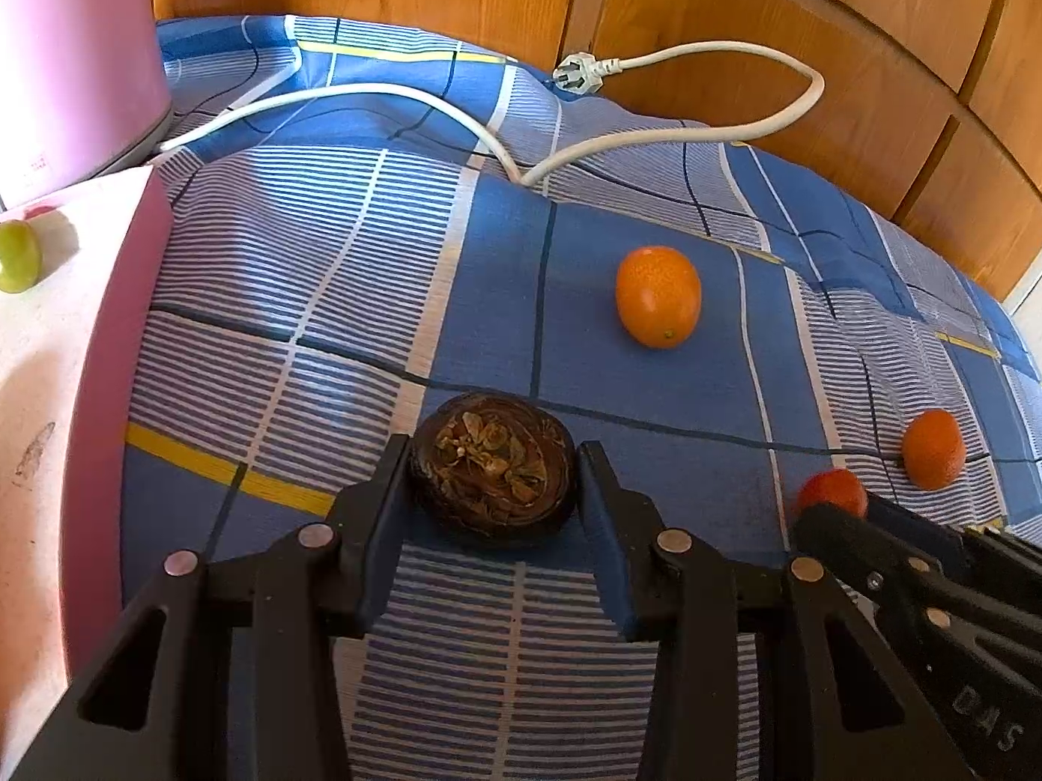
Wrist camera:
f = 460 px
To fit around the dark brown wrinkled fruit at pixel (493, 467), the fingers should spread 39 mm.
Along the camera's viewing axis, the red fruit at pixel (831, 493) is 111 mm out.
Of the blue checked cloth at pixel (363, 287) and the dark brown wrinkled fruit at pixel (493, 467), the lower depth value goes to the dark brown wrinkled fruit.
